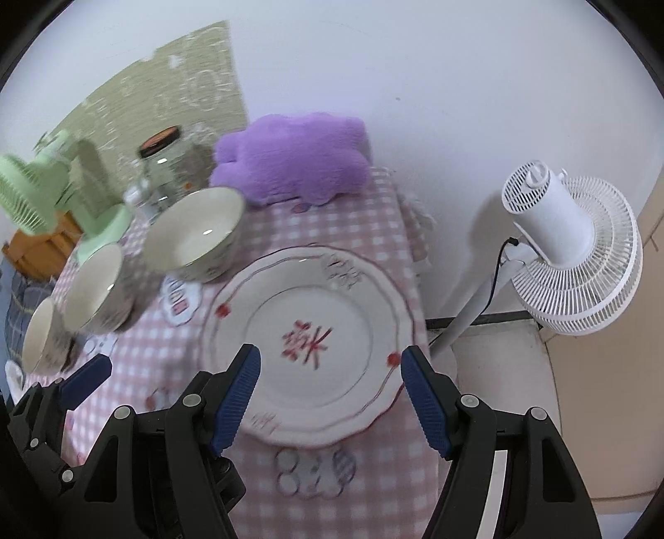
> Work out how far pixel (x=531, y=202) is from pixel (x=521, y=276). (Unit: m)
0.168 metres
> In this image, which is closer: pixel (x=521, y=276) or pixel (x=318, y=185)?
Pixel (x=318, y=185)
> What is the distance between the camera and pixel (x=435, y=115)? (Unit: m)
0.309 metres
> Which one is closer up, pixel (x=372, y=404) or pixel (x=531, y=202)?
Pixel (x=372, y=404)
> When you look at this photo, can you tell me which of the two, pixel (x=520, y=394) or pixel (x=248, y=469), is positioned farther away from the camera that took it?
Pixel (x=520, y=394)
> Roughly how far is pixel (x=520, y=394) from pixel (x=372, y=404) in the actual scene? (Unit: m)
1.032 metres
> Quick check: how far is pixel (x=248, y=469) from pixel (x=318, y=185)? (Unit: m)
0.316 metres
